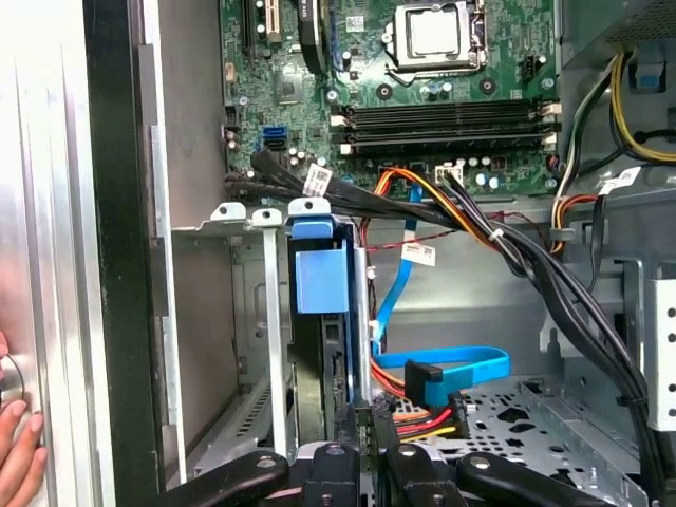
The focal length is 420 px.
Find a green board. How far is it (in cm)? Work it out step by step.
Pixel: (278, 89)
Endpoints: (224, 94), (556, 94)
Apparent size = 556 - 224 = 332 px
Real size ≈ 24.3 cm
Distance from the camera = focal length × real size / apparent size = 420 × 24.3 / 332 = 30.7 cm
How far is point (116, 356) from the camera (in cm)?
16.3
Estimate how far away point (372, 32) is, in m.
0.306
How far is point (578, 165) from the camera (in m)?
0.298
